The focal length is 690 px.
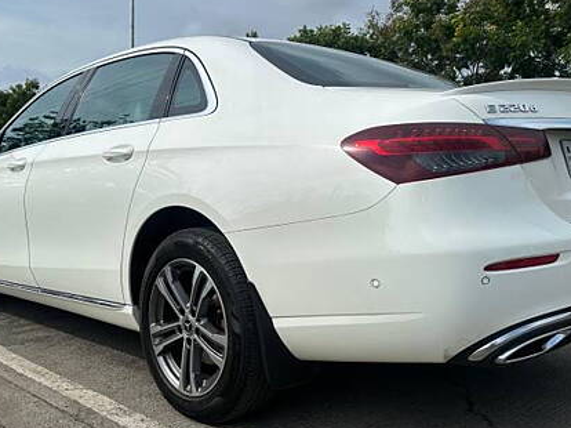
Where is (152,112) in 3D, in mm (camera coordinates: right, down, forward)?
(-642, -489, 3321)

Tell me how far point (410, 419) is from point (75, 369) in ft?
6.08

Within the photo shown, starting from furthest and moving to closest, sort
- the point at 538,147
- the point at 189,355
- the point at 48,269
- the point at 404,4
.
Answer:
the point at 404,4 > the point at 48,269 > the point at 189,355 > the point at 538,147

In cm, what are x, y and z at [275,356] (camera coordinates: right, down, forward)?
(-4, 54, 261)

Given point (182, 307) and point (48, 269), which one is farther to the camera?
point (48, 269)

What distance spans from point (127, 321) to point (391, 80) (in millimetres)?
1681

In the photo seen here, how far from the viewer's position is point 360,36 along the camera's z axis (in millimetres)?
21179

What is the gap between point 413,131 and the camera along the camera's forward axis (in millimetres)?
2329

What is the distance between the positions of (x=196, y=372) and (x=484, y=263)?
135 cm

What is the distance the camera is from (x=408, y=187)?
7.44 feet

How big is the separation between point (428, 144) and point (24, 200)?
2.71 m

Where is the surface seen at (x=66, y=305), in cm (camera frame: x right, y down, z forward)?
(-121, 51, 381)

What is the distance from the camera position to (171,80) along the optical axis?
3.30 m

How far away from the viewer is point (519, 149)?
2.39 metres

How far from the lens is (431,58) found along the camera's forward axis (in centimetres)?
1742

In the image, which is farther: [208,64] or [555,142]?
[208,64]

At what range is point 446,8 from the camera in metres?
17.2

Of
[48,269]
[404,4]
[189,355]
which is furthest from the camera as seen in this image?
[404,4]

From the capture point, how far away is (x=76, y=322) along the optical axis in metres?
4.83

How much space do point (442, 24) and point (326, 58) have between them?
14268 mm

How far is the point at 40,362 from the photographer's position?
3873 millimetres

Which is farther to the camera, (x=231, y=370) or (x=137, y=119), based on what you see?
(x=137, y=119)

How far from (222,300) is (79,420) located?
2.91 feet
